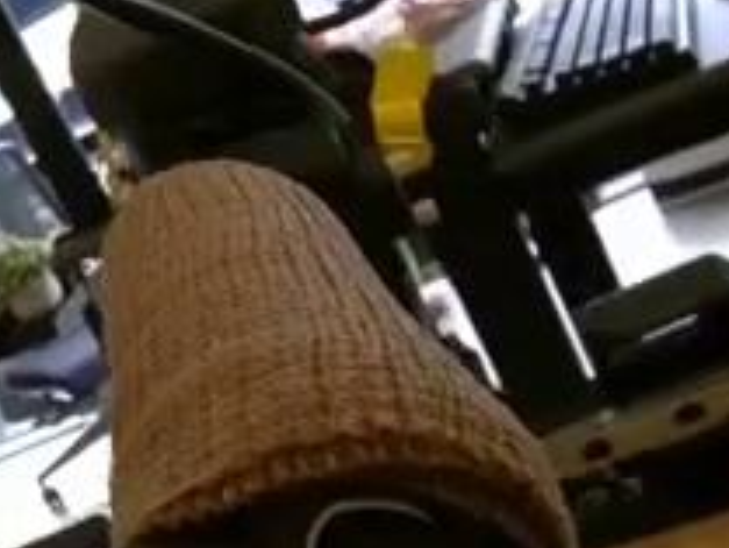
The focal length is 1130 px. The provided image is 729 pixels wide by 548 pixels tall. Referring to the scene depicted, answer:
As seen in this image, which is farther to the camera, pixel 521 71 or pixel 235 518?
pixel 521 71

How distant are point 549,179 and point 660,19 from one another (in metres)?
0.18

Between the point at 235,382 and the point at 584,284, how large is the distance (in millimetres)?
1484

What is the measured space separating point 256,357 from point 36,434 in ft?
11.40

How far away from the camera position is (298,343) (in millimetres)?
102

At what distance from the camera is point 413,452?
0.298 feet

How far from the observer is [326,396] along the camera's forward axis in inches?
3.68

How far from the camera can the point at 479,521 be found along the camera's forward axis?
0.09 meters

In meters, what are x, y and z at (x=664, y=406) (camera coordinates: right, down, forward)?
(0.060, 0.028, 0.248)

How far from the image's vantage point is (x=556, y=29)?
1178 millimetres

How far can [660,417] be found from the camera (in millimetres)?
250

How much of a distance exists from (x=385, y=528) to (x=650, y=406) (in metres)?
0.17

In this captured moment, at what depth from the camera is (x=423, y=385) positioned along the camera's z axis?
0.10 metres

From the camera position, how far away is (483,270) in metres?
1.04

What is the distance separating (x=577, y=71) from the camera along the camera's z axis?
0.98 metres

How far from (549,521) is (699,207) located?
319.9 centimetres

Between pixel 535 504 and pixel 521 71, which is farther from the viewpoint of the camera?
pixel 521 71

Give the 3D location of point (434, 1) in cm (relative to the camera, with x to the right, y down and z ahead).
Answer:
(6.3, -27.0, 117.2)

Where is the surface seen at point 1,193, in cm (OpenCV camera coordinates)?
(-106.9, -24.0, 321.2)

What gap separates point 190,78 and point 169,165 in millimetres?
25
